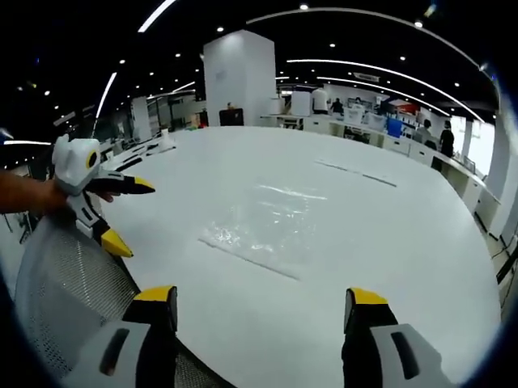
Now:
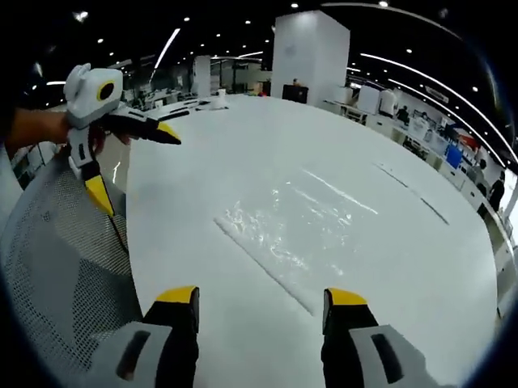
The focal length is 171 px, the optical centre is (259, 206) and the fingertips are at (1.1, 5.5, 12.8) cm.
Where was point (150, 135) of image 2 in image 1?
[129, 190]
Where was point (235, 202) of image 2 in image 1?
[211, 223]
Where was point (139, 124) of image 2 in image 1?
[118, 182]
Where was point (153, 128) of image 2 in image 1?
[131, 184]
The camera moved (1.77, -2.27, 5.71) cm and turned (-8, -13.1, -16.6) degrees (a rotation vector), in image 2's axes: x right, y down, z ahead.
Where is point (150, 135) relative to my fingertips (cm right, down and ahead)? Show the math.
Match in image 1: (129, 190)
Lens distortion: too large to triangulate
Depth by eye: about 19.8 cm
Right of the camera: about -16.0 cm
Down from the camera: about -10.5 cm
From the fingertips = (right, down, depth) - fingertips = (-16.0, -10.5, 19.8) - (1.1, 5.5, 12.8) = (-17.1, -16.0, 7.0) cm
Between the fingers? no
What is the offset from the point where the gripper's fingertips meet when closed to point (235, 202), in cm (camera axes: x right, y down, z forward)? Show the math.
Match in image 1: (211, 223)
Lens distortion: too large to triangulate
Depth by eye: about 24.7 cm
Right of the camera = (x - centre x) * depth / focal length = (235 - 259) * 24.7 / 171 = -3.5 cm
Down from the camera = (y - centre y) * depth / focal length = (202 - 206) * 24.7 / 171 = -0.6 cm
From the fingertips = (right, down, depth) - fingertips = (-3.5, -0.6, 24.7) - (1.1, 5.5, 12.8) = (-4.6, -6.1, 11.9) cm
Between the fingers? no
